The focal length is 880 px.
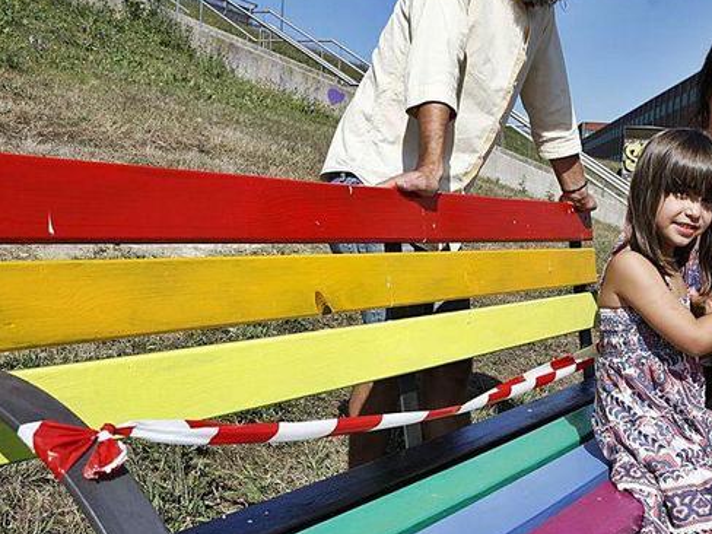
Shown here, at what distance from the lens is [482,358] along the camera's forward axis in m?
4.96

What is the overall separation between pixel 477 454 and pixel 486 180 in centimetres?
1408

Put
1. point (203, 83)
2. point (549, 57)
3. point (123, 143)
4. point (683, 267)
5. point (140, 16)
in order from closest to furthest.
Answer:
point (683, 267) < point (549, 57) < point (123, 143) < point (203, 83) < point (140, 16)

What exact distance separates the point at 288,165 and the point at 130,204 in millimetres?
7413

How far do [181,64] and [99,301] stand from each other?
46.3 ft

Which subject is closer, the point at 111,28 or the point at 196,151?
the point at 196,151

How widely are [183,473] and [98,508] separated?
202 centimetres

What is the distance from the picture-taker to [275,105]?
1602 centimetres

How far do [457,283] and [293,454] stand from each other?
107 centimetres

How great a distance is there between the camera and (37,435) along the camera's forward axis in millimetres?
1099

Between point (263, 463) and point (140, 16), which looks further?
point (140, 16)

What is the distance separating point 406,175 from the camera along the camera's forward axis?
2397mm

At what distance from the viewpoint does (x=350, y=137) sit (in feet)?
9.33

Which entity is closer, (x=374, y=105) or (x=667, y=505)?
(x=667, y=505)

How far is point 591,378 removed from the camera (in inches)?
133

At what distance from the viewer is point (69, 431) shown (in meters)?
1.11

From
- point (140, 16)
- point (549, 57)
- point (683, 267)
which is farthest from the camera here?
point (140, 16)

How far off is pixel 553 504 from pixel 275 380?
2.32 ft

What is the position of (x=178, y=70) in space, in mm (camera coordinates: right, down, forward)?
(-2738, -3067, 14319)

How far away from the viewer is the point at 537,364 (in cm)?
499

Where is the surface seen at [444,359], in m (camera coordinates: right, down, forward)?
(0.25, 0.27, 2.51)

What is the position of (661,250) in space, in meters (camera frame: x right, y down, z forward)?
(0.86, -0.05, 2.40)

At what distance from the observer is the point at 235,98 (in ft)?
48.2
